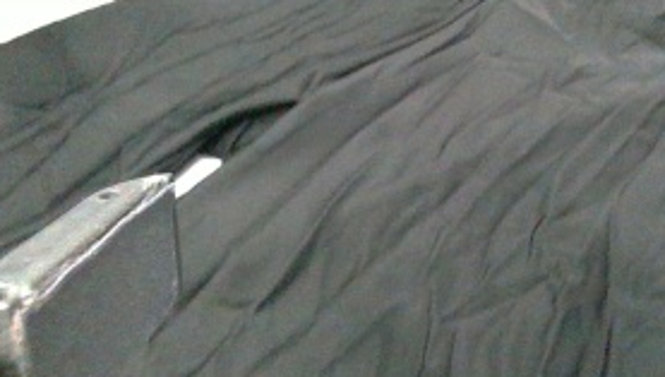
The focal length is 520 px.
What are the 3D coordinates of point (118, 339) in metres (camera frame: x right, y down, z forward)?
(-0.029, 0.021, 0.076)

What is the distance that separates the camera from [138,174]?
24.3 cm

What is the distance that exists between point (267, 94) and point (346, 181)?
0.228ft

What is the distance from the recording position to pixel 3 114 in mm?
291

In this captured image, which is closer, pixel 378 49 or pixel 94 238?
pixel 94 238

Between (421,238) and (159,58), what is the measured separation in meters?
0.188

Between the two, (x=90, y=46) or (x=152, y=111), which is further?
(x=90, y=46)

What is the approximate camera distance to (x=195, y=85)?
10.92 inches

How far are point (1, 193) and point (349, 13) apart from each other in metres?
0.194

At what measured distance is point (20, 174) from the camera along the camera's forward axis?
0.260 meters

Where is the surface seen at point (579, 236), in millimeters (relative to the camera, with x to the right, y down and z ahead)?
(92, 18, 187)

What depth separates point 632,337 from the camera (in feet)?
0.536

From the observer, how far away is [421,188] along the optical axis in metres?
0.212

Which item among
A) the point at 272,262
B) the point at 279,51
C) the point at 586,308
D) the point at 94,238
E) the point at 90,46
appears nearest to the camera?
the point at 94,238

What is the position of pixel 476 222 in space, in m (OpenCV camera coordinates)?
(0.056, 0.013, 0.198)

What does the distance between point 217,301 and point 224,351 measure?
0.020 m

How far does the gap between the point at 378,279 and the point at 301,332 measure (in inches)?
1.28

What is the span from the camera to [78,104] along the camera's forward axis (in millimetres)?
285

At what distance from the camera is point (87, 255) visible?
6.8 centimetres

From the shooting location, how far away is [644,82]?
221 millimetres

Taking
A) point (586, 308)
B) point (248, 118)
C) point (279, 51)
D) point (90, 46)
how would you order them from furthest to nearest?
point (90, 46), point (279, 51), point (248, 118), point (586, 308)

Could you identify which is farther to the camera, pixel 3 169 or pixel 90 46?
pixel 90 46

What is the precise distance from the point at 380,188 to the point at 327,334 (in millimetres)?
63
